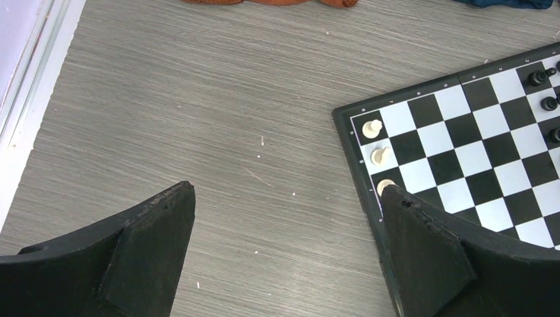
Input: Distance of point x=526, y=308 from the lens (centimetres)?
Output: Somewhere near 5.7 cm.
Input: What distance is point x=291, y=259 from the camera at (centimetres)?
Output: Depth: 34.9 cm.
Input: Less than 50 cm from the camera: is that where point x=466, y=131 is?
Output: yes
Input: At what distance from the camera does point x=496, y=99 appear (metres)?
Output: Close to 0.342 m.
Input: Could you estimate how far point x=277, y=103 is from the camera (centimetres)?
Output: Roughly 36.6 cm from the viewpoint.
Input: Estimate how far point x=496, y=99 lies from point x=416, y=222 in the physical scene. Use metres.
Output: About 0.316 m, straight-line.
